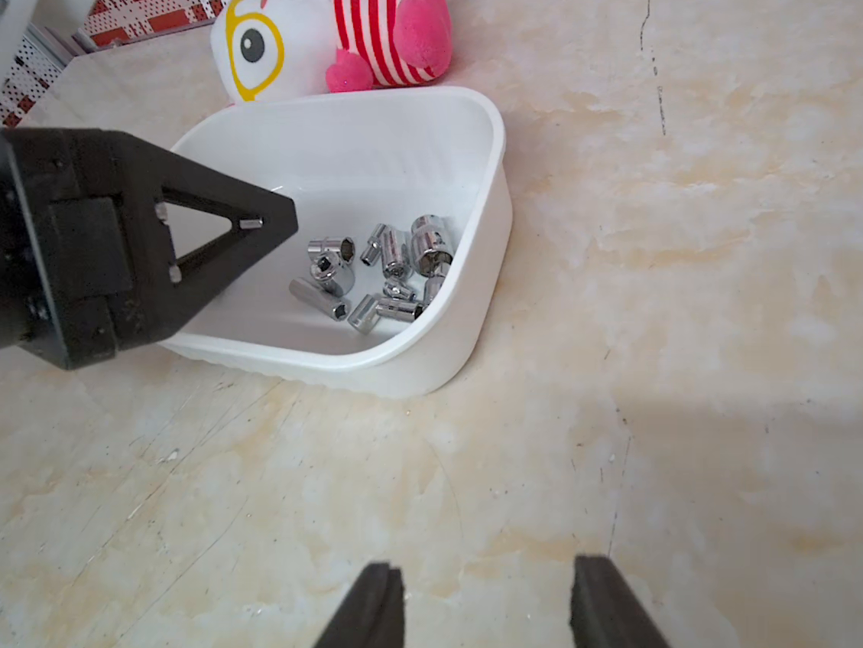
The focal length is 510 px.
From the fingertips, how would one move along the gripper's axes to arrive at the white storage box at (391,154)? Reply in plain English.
0.059 meters left, 0.022 meters up and 0.279 meters forward in the hand's frame.
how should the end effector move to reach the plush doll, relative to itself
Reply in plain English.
To get to the plush doll: 0.135 meters left, 0.086 meters up and 0.358 meters forward.
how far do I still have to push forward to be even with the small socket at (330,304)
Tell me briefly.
Still 0.220 meters.
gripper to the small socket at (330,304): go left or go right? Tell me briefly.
left
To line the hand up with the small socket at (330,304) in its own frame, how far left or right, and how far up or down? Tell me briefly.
The gripper should go 0.093 meters left and 0.051 meters down.
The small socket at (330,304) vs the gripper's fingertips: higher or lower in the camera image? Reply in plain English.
The small socket at (330,304) is higher in the camera image.
